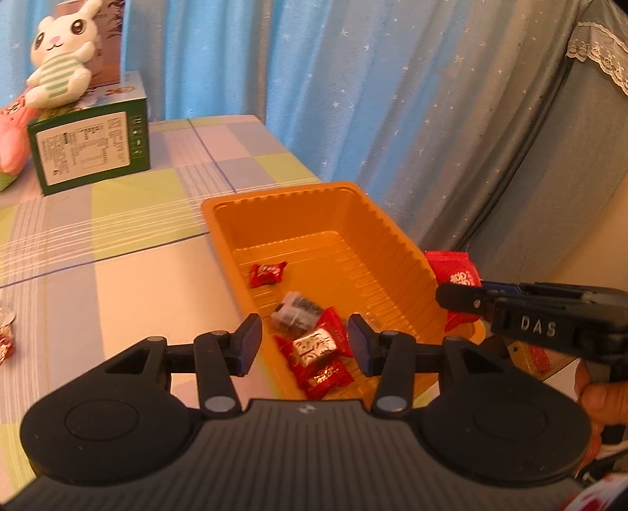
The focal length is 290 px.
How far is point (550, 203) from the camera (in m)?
0.758
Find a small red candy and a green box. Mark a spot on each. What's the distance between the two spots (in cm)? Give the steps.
Small red candy: at (267, 273), depth ≈ 31.7 cm
Green box: at (90, 149), depth ≈ 34.2 cm
Offset in the image plane ≈ 33.9 cm
Depth offset = 34.2 − 31.7 = 2.5 cm
Total distance = √(offset in the image plane² + depth offset²) = √(33.9² + 2.5²) = 34.0 cm
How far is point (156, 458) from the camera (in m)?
0.040
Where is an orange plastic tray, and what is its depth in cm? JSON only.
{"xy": [397, 244], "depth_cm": 34.2}
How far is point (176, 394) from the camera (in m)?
0.218
